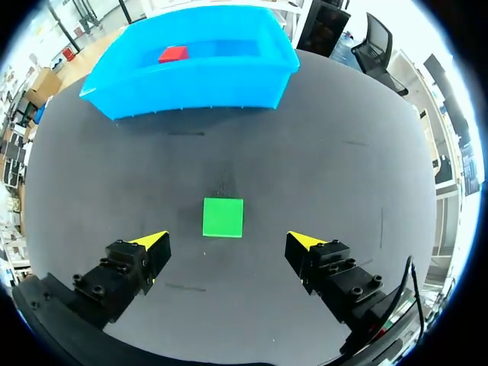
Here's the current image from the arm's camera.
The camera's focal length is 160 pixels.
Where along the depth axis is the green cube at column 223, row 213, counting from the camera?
It's about 115 millimetres away.
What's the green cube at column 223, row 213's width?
Something like 29 millimetres.
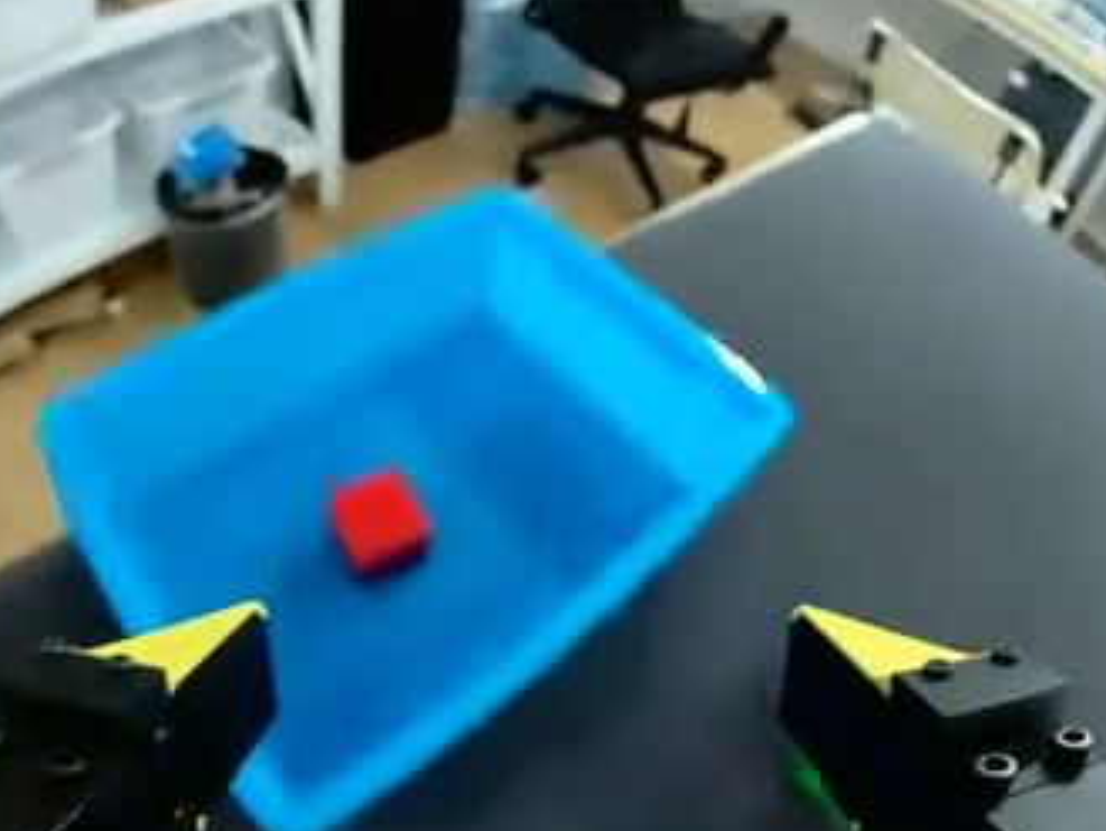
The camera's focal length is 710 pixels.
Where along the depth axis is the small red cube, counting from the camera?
It's about 244 millimetres away.
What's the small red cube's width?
Something like 32 millimetres.
